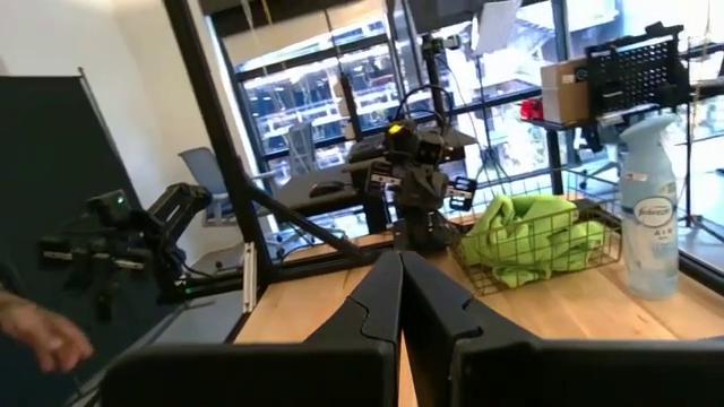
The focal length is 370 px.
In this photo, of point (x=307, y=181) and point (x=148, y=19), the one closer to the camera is point (x=307, y=181).
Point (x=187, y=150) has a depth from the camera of 3.37 metres.
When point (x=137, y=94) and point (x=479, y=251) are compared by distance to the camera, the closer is point (x=479, y=251).
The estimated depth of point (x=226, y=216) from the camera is 3.32 metres.
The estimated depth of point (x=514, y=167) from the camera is 3.71 metres.
